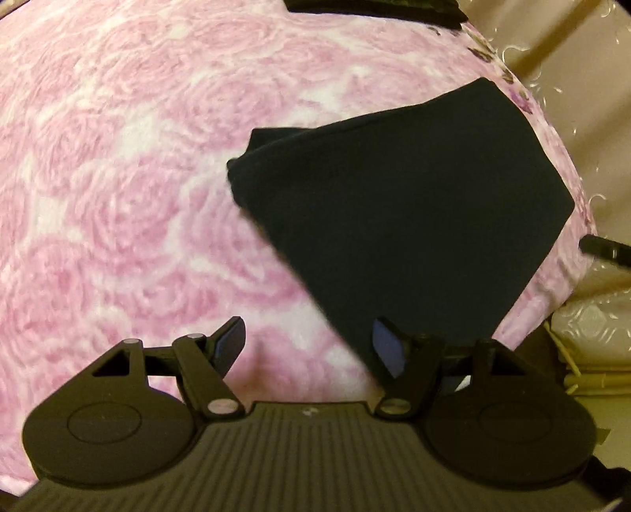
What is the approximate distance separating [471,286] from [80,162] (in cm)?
39.9

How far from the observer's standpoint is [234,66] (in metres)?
0.284

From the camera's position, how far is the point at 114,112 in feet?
0.804

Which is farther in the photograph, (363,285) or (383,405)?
(363,285)

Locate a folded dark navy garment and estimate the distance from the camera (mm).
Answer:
(402,205), 223 mm

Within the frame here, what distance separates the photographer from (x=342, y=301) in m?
0.213

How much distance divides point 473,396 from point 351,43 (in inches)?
16.63

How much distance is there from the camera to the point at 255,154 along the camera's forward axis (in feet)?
0.688

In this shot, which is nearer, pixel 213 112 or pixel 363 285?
pixel 363 285

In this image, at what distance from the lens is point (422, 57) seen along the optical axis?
34.0 cm

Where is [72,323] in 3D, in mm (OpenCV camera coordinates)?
(-210, 57, 192)

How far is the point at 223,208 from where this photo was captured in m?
0.240

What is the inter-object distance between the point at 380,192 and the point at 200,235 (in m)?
0.149

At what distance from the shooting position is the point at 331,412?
0.062 m

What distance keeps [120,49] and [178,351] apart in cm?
43.0

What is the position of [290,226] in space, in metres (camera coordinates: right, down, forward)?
(-0.015, -0.022, 0.211)

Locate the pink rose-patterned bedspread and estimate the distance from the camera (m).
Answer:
(118,177), 0.231 m

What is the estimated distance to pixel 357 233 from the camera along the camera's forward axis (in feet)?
0.708

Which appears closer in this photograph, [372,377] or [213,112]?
[372,377]
